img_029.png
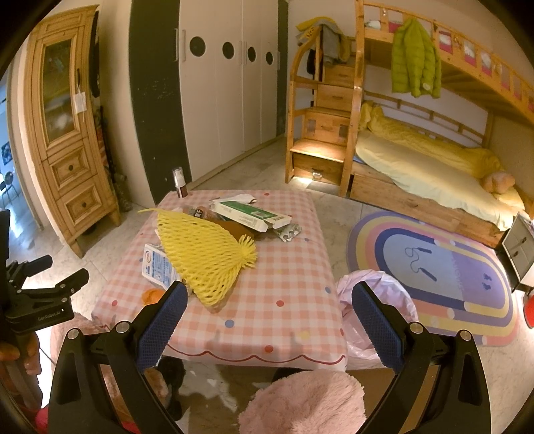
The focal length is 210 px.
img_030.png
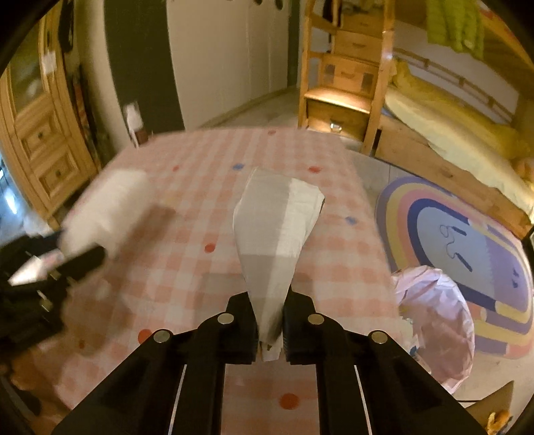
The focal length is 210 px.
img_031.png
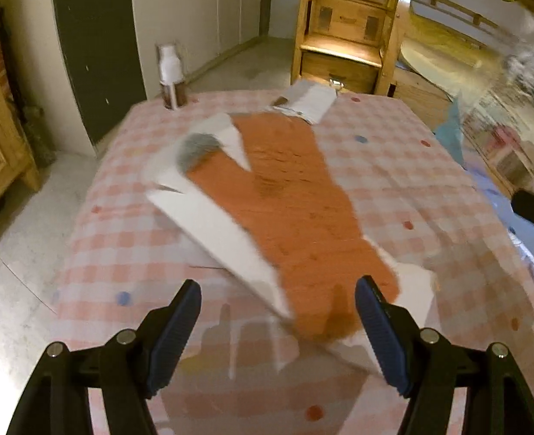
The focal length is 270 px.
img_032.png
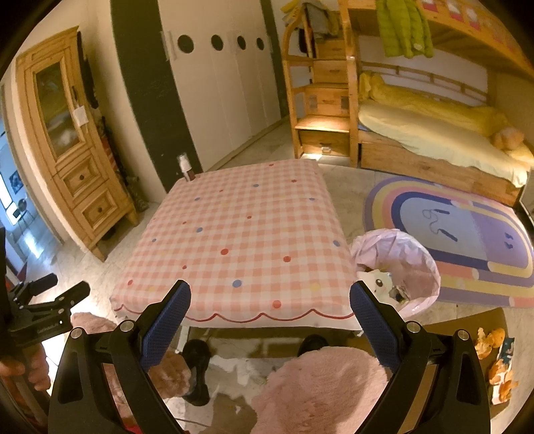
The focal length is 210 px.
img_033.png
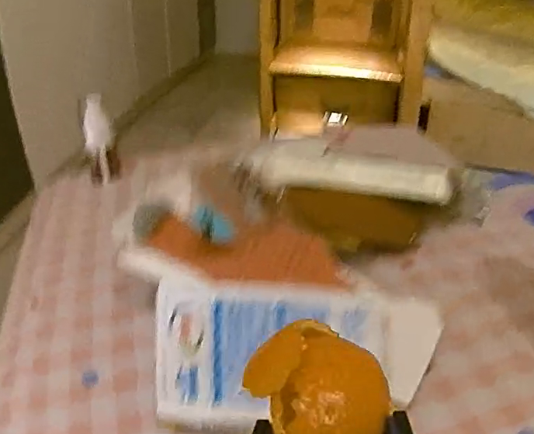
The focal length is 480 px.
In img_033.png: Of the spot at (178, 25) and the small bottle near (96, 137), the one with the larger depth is the spot at (178, 25).
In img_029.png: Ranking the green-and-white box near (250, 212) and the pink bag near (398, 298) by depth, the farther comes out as the pink bag.
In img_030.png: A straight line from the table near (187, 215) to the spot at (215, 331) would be 16.3 centimeters long.
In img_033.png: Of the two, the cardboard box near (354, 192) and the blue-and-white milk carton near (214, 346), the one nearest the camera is the blue-and-white milk carton.
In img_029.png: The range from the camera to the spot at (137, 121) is 87.6 centimeters.
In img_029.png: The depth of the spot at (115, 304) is 28.9 centimeters.
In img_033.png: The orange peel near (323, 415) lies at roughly 10.2 centimeters from the camera.
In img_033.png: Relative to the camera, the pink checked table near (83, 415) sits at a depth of 23.8 centimeters.
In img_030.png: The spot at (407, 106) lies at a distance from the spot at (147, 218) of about 119.9 centimeters.
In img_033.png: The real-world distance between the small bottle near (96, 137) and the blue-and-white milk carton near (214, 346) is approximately 31.7 centimeters.
